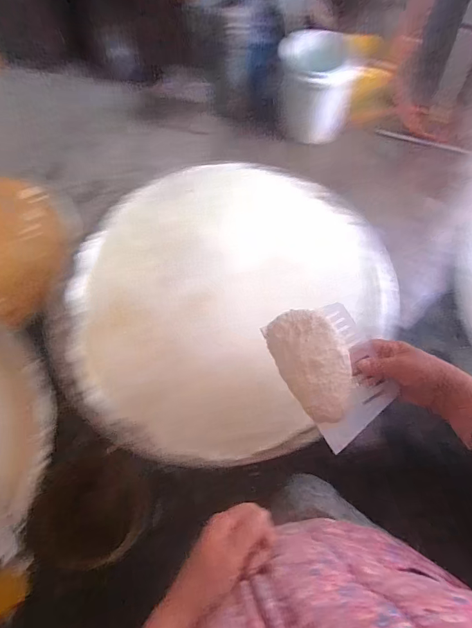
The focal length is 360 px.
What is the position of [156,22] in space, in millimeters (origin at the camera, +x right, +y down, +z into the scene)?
(-395, -1451, 1801)

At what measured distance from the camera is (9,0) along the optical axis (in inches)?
70.86

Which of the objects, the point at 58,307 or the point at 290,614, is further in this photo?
the point at 58,307

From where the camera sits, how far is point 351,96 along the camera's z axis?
1780 millimetres

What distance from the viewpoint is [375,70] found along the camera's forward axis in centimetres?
169.8

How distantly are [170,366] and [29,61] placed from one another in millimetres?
2288

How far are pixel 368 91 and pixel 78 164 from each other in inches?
68.53

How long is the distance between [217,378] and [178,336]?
0.311 feet

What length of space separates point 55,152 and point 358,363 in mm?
2444

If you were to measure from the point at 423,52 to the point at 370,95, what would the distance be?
0.262 m

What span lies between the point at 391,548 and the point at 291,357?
22.7cm

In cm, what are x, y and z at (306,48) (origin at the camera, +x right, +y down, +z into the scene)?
(32.9, -124.2, 169.0)

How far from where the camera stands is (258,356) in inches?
23.48

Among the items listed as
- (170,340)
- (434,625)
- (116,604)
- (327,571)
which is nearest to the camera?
(434,625)

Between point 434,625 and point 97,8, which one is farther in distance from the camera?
point 97,8

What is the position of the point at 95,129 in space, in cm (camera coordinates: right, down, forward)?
(-85.9, -113.0, 221.2)

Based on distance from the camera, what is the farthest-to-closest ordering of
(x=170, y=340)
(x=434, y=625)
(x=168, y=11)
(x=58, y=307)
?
1. (x=168, y=11)
2. (x=58, y=307)
3. (x=170, y=340)
4. (x=434, y=625)

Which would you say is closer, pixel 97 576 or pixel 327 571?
pixel 327 571

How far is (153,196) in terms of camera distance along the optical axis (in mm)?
751

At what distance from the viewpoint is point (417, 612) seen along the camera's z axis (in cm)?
21.6

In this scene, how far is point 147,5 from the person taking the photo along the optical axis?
5.750 ft

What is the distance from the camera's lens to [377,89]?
173.4 cm

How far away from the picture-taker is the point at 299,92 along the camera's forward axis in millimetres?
1811
